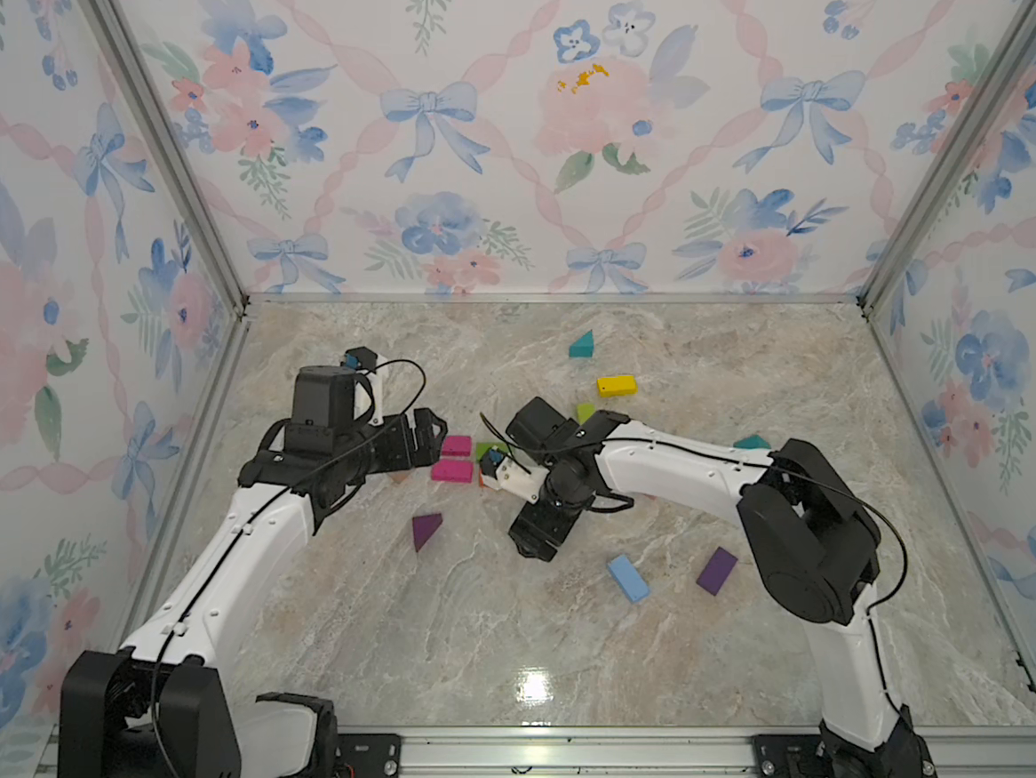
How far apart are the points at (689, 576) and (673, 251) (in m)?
0.576
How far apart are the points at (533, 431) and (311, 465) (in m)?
0.275
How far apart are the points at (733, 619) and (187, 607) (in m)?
0.679
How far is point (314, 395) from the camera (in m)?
0.648
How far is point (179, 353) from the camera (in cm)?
108.4
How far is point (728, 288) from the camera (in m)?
1.268
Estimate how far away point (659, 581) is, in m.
0.902
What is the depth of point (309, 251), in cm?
119.4
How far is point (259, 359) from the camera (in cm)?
114.5
